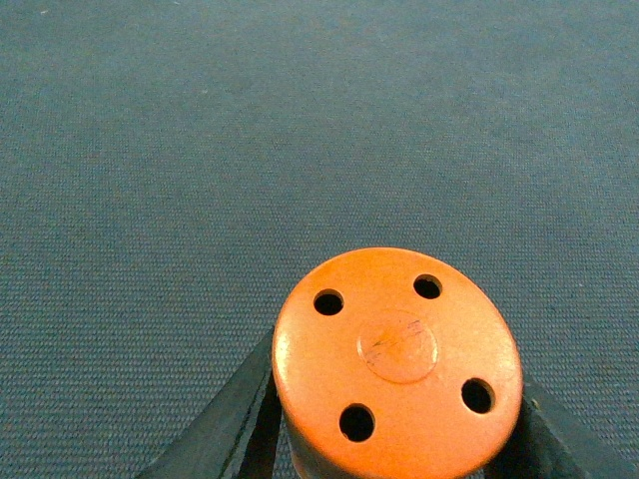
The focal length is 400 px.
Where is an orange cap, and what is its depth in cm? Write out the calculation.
Position in the image: (396, 365)
Edges: (274, 363), (519, 363)
Size in pixels = 519 - 274 = 245 px
Physical size: about 4.5 cm
Distance = focal length * physical size / size in pixels = 400 * 4.5 / 245 = 7.3 cm
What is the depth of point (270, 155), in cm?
22.3
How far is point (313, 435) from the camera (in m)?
0.066
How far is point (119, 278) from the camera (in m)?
0.167
